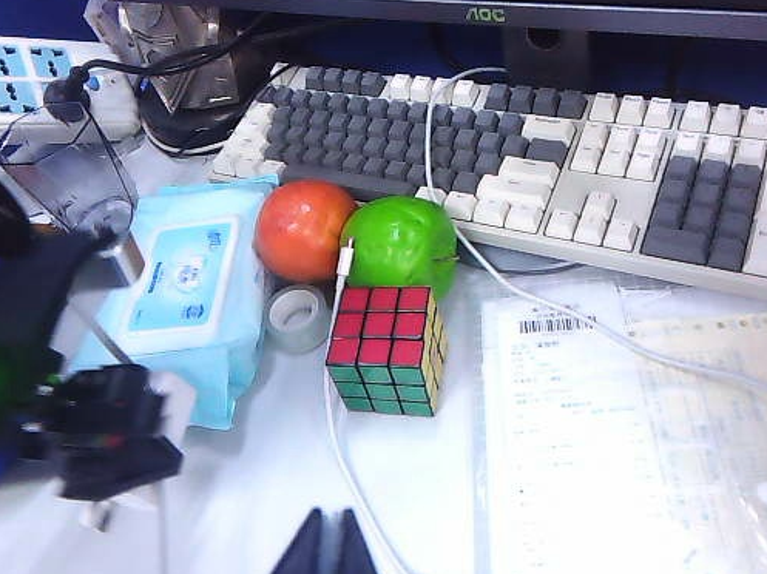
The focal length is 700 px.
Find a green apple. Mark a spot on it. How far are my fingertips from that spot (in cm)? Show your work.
Where the fingertips would meet: at (330, 519), depth ≈ 9.6 cm
Green apple: at (400, 244), depth ≈ 44.2 cm
Ahead = object depth - fingertip depth = 44.2 - 9.6 = 34.6 cm
Right of the fingertips ≈ 1.1 cm
Down from the fingertips ≈ -3.8 cm
Total distance = √(ahead² + right² + down²) = √(34.6² + 1.1² + (-3.8)²) = 34.8 cm
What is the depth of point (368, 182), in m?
0.534
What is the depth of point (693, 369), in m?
0.409
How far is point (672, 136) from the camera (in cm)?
48.5
